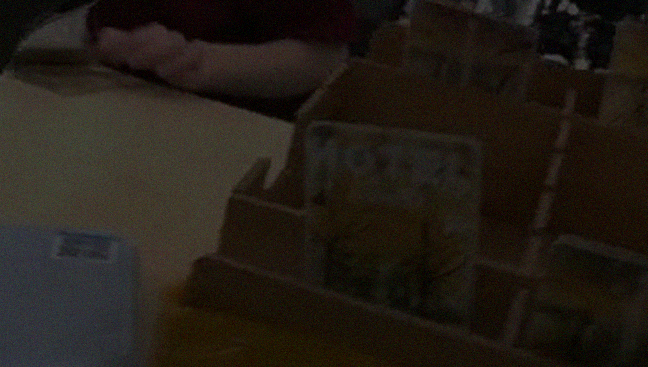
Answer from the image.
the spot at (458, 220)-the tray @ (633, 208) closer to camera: The spot at (458, 220).
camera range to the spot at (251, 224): 10.2 inches.
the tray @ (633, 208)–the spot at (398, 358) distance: 5.4 inches.
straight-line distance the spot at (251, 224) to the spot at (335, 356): 2.1 inches.
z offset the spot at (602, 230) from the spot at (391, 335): 3.5 inches.
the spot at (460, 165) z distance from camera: 8.7 inches.
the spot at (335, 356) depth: 9.0 inches.
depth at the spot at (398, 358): 8.8 inches.
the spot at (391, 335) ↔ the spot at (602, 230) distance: 5.2 inches.
